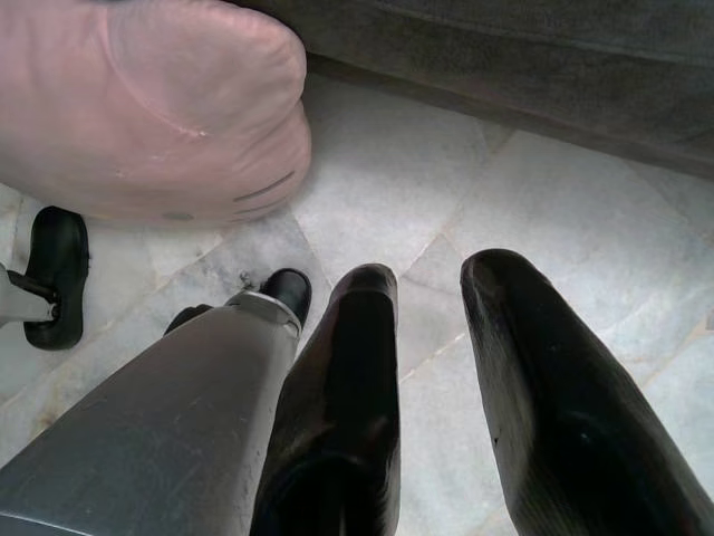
**Question:** How far from the camera would you say the pillow at [146, 101] is, in cm? Format: JSON
**Answer:** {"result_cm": 33.5}

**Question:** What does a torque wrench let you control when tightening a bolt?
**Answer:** How much torque is applied

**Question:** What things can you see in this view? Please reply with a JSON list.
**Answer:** ["two dark gripper fingers", "pink cushion-like object", "pale tiled floor", "dark grey fabric-covered object", "silver-grey piece with a black tip", "black foot-like part"]

**Question:** What's the spatial distance between the point at [415, 375] and the pillow at [146, 101], in cm? Format: JSON
**Answer:** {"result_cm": 50.0}

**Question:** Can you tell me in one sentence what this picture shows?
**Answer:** Two dark gripper fingers point down over a pale tiled floor, with a soft pink object, a grey fabric-like edge and a silver metal part around them.

**Question:** How far does the camera sit from the point at [114, 91], in cm? Format: JSON
**Answer:** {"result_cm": 32.9}

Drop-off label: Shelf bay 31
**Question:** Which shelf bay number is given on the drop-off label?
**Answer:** Bay 31

**Question:** I'd like the distance from the camera to the point at [415, 375]. Answer in cm. Format: JSON
**Answer:** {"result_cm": 66.6}

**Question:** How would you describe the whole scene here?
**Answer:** The view looks down at a light, marble-like tiled floor, with two dark gripper fingers reaching in from the bottom. A plump pink object that looks like a cushion is at the upper left, and something dark grey and fabric-covered runs along the top. At the left are a silver-grey piece with a black tip and a black foot-like part.

